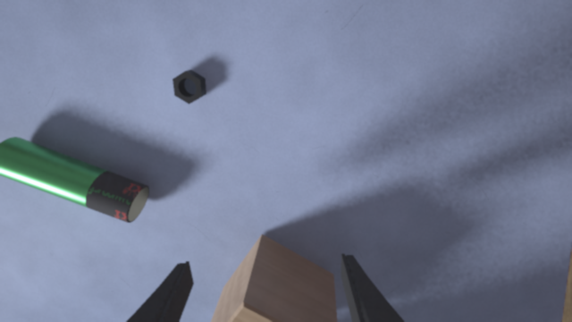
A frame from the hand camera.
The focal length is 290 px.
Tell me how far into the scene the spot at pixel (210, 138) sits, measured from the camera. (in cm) About 14.9 centimeters
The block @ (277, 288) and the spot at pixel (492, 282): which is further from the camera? The spot at pixel (492, 282)
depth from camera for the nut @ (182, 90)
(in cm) About 13.7 centimeters
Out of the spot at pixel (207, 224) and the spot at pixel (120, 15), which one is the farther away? The spot at pixel (207, 224)
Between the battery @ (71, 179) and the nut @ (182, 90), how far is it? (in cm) About 7.0 centimeters
